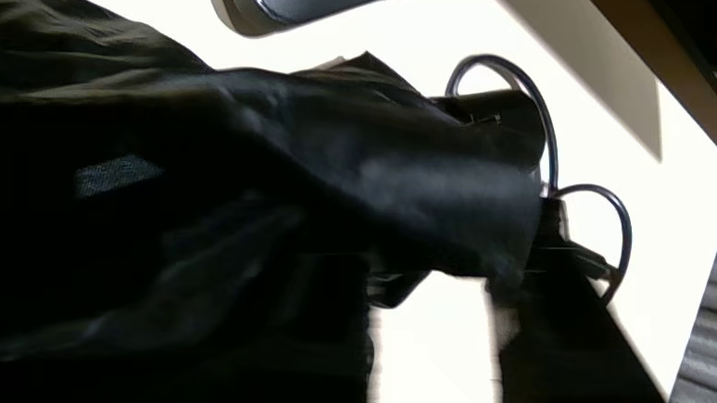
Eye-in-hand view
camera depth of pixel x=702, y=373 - 61.4 centimetres
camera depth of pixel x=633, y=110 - 34.0 centimetres
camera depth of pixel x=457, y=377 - 28.6 centimetres
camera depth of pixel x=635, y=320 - 39.0 centimetres
